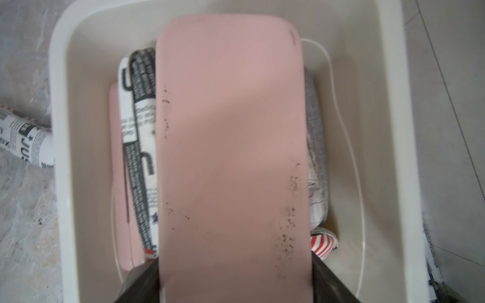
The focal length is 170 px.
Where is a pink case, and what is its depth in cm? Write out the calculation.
Position in the image: (230, 146)
Edge pixels: (157, 160), (307, 157)
Size in pixels = √((307 − 157)² + (160 − 157)²) = 150 px
True size ≈ 7.4 cm
Depth = focal length × true size ÷ size in pixels = 170 × 7.4 ÷ 150 = 8.4 cm
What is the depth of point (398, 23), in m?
0.10
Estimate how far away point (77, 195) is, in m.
0.12
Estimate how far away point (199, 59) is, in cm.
8.4
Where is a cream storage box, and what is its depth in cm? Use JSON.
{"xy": [62, 183], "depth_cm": 11.6}
